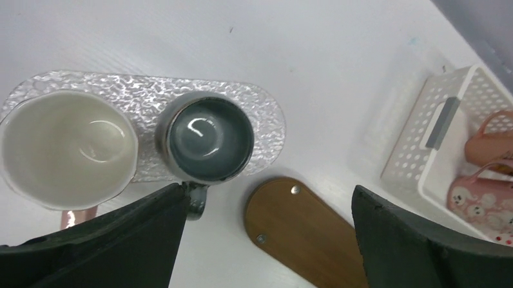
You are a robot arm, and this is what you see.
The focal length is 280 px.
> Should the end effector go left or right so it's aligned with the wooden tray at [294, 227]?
For the wooden tray at [294, 227], it's right.
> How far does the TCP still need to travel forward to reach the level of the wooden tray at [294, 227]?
8.1 cm forward.
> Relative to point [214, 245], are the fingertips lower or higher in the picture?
The fingertips are higher in the picture.
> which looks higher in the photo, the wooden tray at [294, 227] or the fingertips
In the photo, the fingertips appear higher than the wooden tray at [294, 227].
